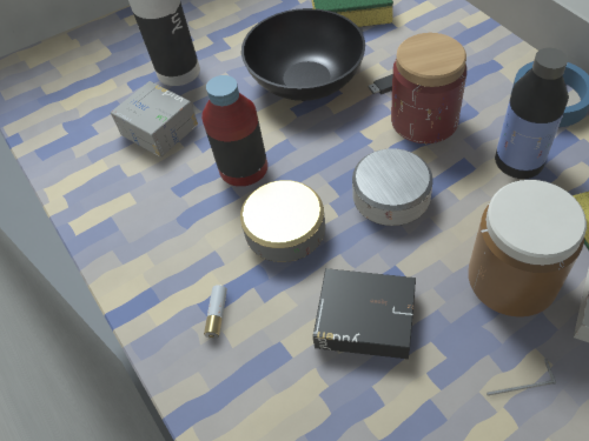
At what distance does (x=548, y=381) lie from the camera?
0.50 metres

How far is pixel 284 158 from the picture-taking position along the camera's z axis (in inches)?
27.03

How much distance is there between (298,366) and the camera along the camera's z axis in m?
0.54

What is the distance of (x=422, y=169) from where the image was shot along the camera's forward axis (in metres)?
0.61

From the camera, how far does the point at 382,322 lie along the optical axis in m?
0.52

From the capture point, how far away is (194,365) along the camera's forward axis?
1.798 ft

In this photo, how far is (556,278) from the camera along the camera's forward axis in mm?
478
